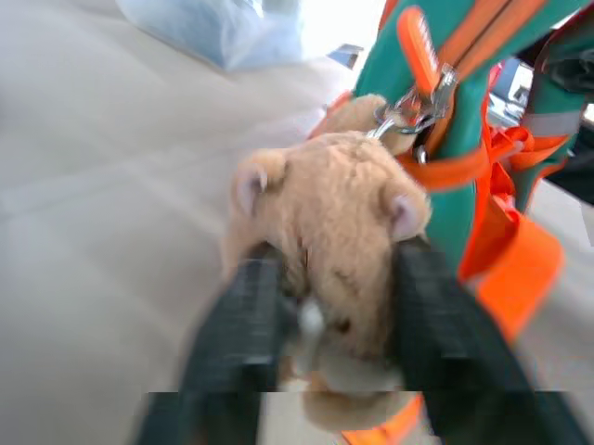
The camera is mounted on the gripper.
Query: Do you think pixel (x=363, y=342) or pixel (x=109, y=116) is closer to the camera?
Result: pixel (x=363, y=342)
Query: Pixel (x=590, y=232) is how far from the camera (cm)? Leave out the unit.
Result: 47.1
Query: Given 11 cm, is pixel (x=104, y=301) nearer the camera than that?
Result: nope
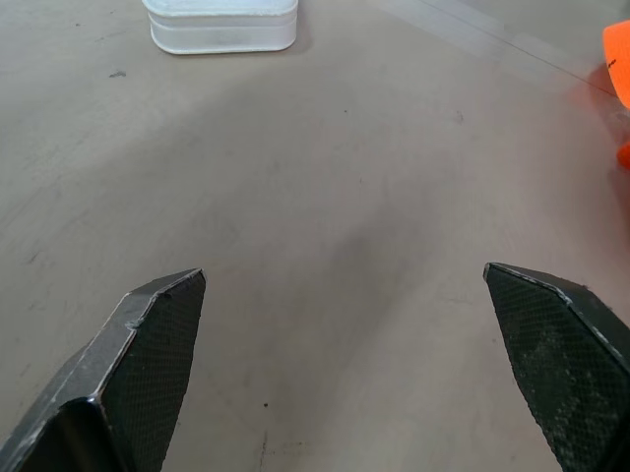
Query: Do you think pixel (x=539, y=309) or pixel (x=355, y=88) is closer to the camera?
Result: pixel (x=539, y=309)
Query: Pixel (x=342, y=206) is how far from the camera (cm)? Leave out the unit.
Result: 16.6
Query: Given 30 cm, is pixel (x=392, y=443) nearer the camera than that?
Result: yep
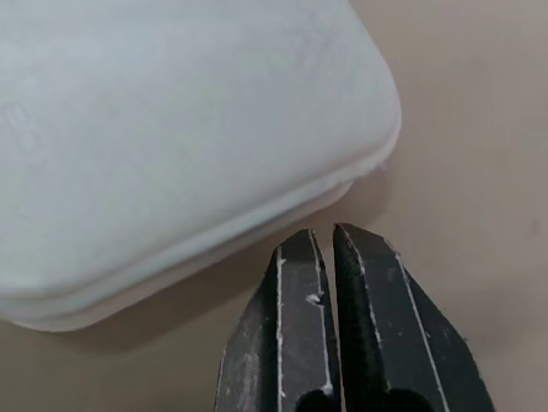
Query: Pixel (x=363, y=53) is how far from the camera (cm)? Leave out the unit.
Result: 9.8
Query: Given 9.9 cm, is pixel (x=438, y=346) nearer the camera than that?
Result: yep
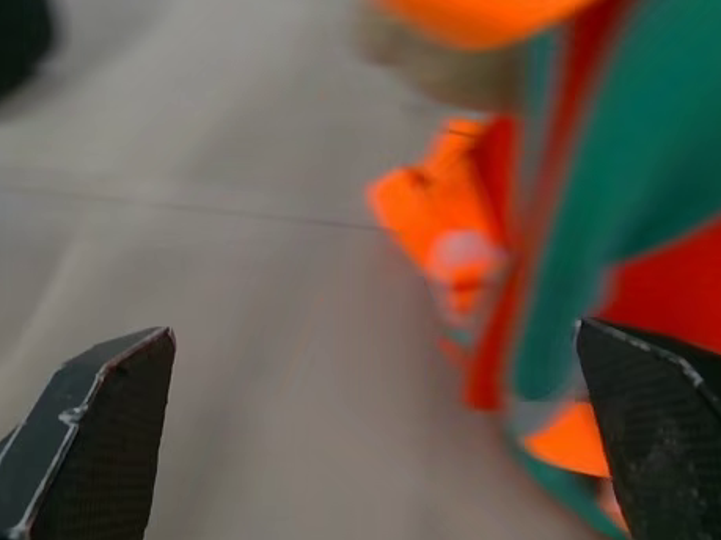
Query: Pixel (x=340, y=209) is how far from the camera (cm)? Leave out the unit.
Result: 32.8
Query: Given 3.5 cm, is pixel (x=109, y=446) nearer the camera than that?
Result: nope
